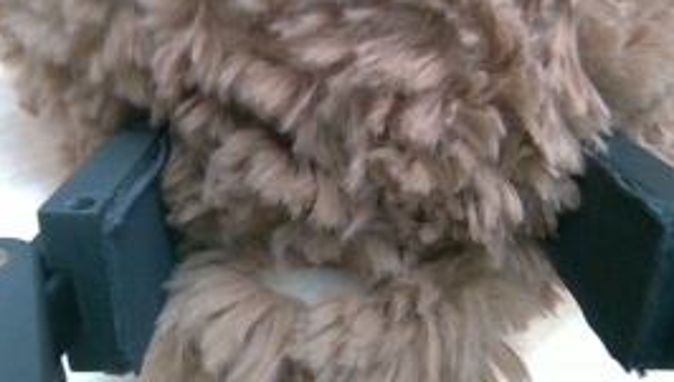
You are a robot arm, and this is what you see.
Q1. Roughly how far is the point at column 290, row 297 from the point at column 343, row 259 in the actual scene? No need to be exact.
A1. 11mm

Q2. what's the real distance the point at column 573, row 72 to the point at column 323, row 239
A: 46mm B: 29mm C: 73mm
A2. A

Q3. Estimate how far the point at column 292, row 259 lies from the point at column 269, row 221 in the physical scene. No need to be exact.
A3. 8mm

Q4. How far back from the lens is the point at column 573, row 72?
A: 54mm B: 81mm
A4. B

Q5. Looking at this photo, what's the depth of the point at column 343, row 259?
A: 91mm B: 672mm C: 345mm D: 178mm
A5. A

